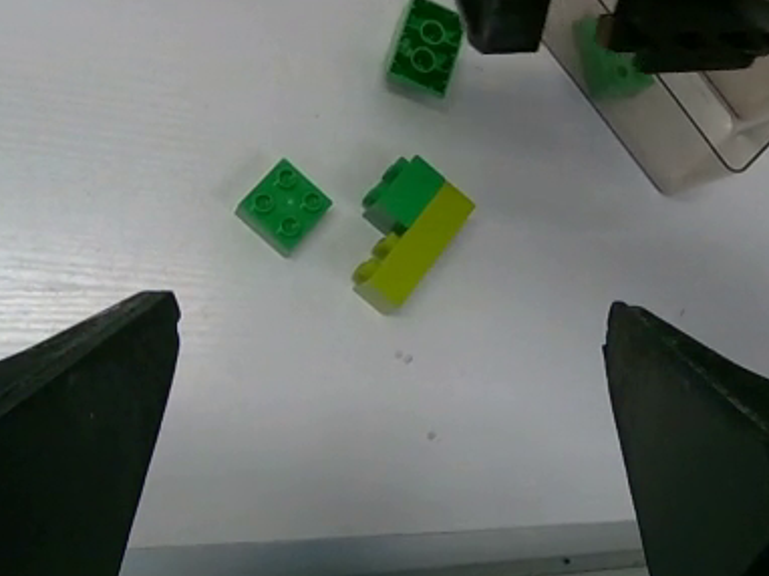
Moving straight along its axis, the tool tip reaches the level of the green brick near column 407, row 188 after 166 mm.
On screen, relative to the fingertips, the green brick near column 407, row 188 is higher.
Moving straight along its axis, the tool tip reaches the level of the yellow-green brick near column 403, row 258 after 137 mm.
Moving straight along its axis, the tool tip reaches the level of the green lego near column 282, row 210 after 152 mm.
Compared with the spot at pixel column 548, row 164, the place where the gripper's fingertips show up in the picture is lower.
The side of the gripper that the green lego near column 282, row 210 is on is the left.
